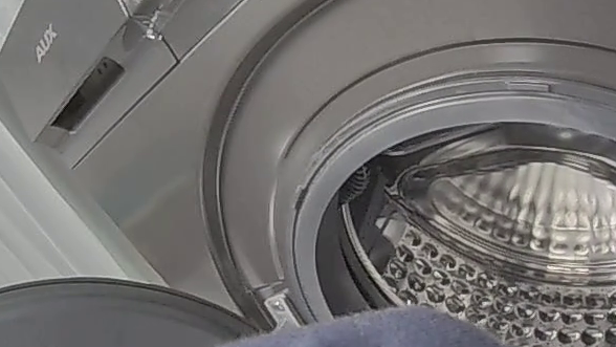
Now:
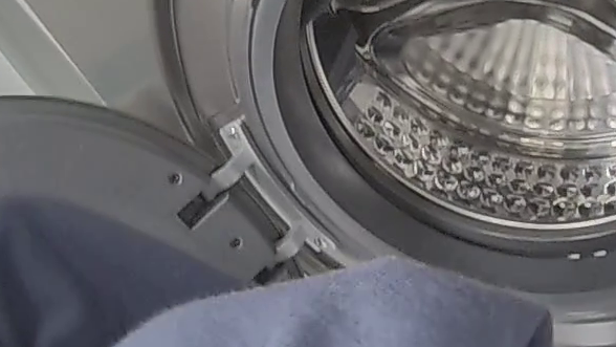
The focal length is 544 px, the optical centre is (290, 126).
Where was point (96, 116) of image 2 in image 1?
[151, 297]
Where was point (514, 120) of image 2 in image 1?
[540, 246]
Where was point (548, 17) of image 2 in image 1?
[566, 161]
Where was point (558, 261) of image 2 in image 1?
out of view
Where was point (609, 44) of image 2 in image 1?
out of view
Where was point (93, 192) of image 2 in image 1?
out of view
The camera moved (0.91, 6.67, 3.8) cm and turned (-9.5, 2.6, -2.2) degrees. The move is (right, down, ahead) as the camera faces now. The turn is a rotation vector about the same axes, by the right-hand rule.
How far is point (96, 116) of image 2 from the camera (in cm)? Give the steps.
In image 1: (151, 297)
Lens distortion: too large to triangulate
Depth by eye ~ 37.2 cm
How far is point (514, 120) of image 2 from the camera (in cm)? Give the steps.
In image 1: (540, 246)
Lens distortion: too large to triangulate
Depth by eye ~ 59.0 cm
